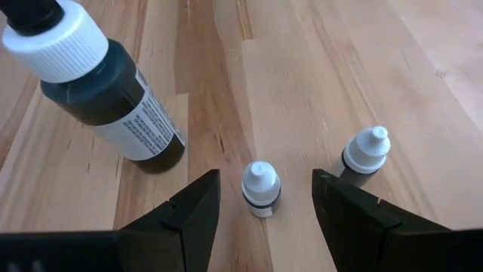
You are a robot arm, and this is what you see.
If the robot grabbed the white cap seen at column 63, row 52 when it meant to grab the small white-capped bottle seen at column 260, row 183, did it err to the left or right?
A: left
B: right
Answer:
A
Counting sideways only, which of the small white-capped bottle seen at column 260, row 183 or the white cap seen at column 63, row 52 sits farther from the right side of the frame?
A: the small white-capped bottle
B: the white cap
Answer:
B
